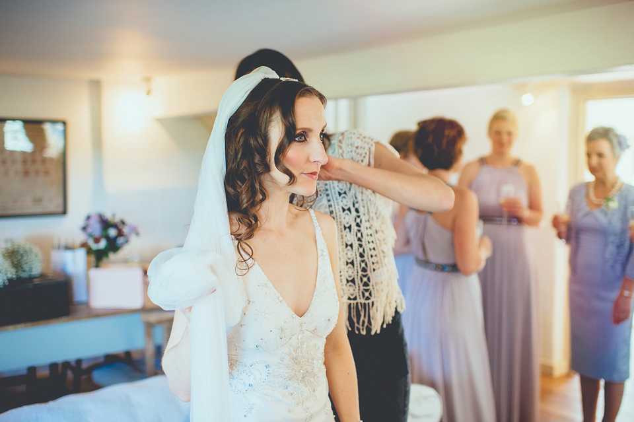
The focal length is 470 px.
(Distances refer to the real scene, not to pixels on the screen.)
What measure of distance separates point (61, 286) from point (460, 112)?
3704mm

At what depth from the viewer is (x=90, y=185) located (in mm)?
4465

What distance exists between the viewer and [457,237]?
103 inches

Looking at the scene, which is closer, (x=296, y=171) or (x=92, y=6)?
(x=296, y=171)

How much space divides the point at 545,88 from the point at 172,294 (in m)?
3.79

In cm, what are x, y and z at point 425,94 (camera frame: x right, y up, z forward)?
(109, 117, 471)

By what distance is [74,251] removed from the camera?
356 centimetres

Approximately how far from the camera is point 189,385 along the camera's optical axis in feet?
3.71

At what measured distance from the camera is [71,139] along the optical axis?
4359 millimetres

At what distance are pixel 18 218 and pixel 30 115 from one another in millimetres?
903

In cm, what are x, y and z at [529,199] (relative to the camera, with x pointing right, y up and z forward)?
(163, 9, 360)

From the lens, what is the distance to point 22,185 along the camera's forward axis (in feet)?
13.2

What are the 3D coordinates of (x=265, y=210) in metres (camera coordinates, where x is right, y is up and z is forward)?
(-0.14, 0.00, 1.31)

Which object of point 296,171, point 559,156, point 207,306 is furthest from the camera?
point 559,156

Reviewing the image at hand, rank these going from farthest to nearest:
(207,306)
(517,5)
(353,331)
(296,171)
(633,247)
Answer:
(633,247), (517,5), (353,331), (296,171), (207,306)

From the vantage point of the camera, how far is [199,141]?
5.18 metres

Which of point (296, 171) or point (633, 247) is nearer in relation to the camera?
point (296, 171)

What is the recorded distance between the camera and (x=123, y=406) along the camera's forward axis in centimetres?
204

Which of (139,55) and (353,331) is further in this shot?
(139,55)

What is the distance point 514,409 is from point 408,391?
1735 mm

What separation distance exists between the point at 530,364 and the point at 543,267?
3.74 ft

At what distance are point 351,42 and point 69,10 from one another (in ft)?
5.18

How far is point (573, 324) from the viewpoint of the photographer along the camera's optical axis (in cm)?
302
